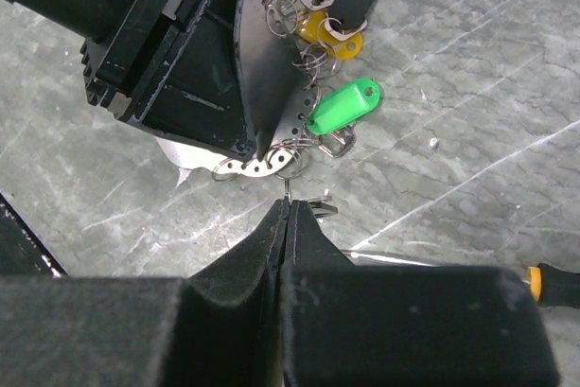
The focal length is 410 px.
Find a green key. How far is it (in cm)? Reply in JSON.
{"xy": [353, 100], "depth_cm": 24.5}
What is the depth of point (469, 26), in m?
0.241
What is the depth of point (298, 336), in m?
0.030
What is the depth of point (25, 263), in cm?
30.0
